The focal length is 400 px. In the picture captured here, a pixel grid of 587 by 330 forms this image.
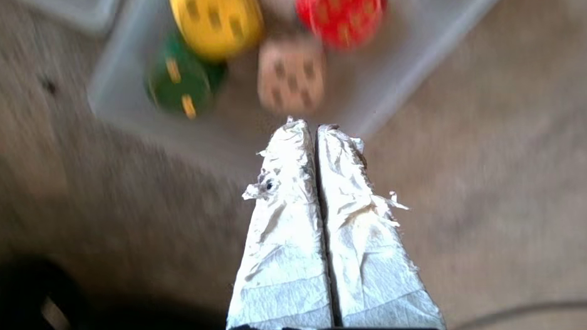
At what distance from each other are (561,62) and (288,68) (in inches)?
9.20

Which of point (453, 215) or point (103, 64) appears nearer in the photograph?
point (103, 64)

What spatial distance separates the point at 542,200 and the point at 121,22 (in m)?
0.435

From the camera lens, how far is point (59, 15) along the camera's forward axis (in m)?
0.294

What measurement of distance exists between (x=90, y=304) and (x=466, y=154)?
1.533 feet

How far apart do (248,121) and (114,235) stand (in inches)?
7.92

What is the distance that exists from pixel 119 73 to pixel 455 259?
0.407 metres

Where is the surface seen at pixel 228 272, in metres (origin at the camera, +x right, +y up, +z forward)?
(-0.076, -0.125, 0.466)

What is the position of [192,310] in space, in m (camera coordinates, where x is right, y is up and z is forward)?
(-0.129, -0.183, 0.503)

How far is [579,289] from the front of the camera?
528 mm

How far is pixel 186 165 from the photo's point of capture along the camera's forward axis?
14.82 inches

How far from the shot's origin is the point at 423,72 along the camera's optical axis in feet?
1.110

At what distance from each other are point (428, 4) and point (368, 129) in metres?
0.114

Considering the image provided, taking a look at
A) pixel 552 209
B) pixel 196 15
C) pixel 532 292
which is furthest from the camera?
pixel 532 292

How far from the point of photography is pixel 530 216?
441mm

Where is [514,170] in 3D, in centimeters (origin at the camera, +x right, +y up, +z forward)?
(21.5, -0.5, 40.1)

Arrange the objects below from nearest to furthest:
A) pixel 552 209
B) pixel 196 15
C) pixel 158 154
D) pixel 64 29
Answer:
pixel 196 15, pixel 64 29, pixel 158 154, pixel 552 209

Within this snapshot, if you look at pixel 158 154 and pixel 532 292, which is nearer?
pixel 158 154

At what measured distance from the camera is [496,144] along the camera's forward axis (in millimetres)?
383

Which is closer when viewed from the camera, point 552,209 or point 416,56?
point 416,56

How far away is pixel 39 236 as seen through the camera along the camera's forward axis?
0.419 meters

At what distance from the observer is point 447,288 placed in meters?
0.507

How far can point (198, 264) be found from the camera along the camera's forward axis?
1.495ft
